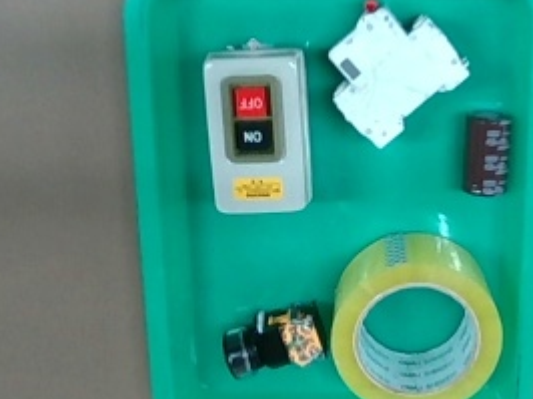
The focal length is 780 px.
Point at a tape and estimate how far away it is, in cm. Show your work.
Position in the image: (403, 383)
Edges: (333, 323), (499, 323)
Apparent size = 499 - 333 = 166 px
Real size ≈ 10.6 cm
Depth = focal length × real size / apparent size = 780 × 10.6 / 166 = 49.8 cm
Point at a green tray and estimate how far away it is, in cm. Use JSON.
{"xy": [217, 265], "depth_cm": 53.8}
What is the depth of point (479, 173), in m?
0.493
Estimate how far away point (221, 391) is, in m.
0.557
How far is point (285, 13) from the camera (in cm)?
49.2
